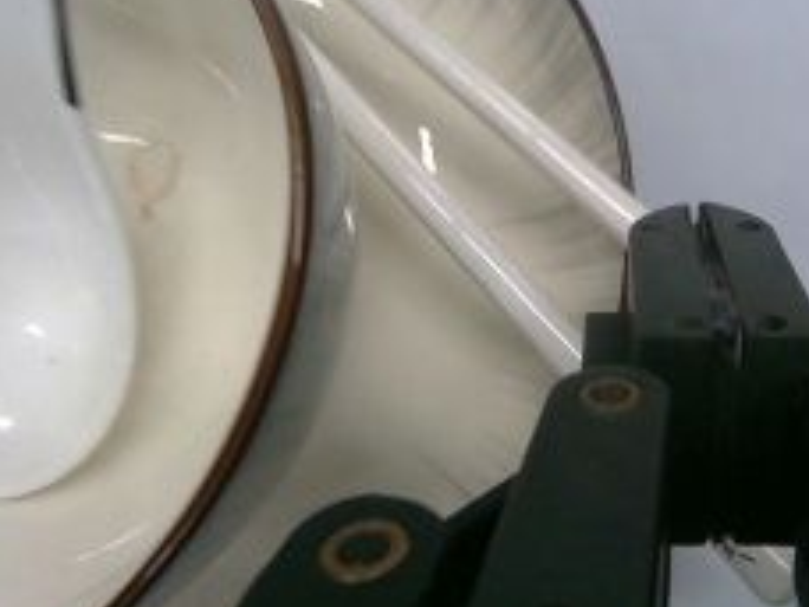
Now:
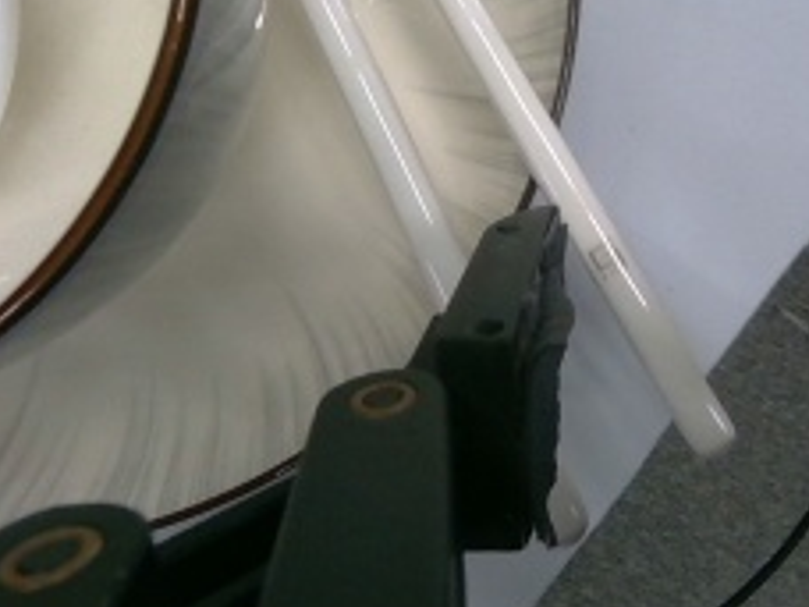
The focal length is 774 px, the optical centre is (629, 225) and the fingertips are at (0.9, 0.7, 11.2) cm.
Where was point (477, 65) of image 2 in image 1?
[556, 178]
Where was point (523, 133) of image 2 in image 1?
[606, 221]
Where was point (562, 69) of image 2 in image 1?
[620, 150]
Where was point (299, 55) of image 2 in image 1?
[379, 232]
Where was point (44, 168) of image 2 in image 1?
[173, 405]
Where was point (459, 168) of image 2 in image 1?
[554, 281]
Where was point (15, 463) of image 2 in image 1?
out of view
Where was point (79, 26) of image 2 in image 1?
[177, 264]
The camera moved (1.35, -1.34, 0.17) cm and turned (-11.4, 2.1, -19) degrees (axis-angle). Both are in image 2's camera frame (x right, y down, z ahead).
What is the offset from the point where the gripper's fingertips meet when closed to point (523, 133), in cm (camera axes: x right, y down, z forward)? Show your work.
In image 1: (606, 221)
Lens distortion: small
Corrected for the turn = (606, 221) rotated by (11.4, -2.1, 19) degrees = (606, 55)
Shift in x = 606 - 523 = 83 px
Pixels from centre = 606 - 629 = -23 px
Depth = (focal length × move right - pixels from centre × move ahead) / shift = (774 × 1.35 - (-23) × 0.17) / 83 = (1044.9 - (-3.91)) / 83 = 1048.81 / 83 = 12.6 cm
Right of the camera = (x - centre x) × depth / focal length = (523 - 629) × 12.6 / 774 = -1.7 cm
Down from the camera = (y - centre y) × depth / focal length = (133 - 225) × 12.6 / 774 = -1.5 cm
From the fingertips = (right, down, depth) - fingertips = (-1.7, -1.5, 12.6) - (0.9, 0.7, 11.2) = (-2.6, -2.2, 1.4) cm
If I closed now, would that point be between the fingertips? no
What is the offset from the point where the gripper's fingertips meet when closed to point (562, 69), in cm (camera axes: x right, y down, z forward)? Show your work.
In image 1: (620, 150)
Lens distortion: small
Corrected for the turn = (620, 150) rotated by (11.4, -2.1, 19) degrees = (643, -11)
Shift in x = 643 - 562 = 81 px
Pixels from centre = 643 - 629 = 14 px
Depth = (focal length × move right - pixels from centre × move ahead) / shift = (774 × 1.35 - 14 × 0.17) / 81 = (1044.9 - 2.38) / 81 = 1042.52 / 81 = 12.9 cm
Right of the camera = (x - centre x) × depth / focal length = (562 - 629) × 12.9 / 774 = -1.1 cm
Down from the camera = (y - centre y) × depth / focal length = (69 - 225) × 12.9 / 774 = -2.6 cm
From the fingertips = (right, down, depth) - fingertips = (-1.1, -2.6, 12.9) - (0.9, 0.7, 11.2) = (-2.0, -3.3, 1.7) cm
If I closed now, would that point be between the fingertips? no
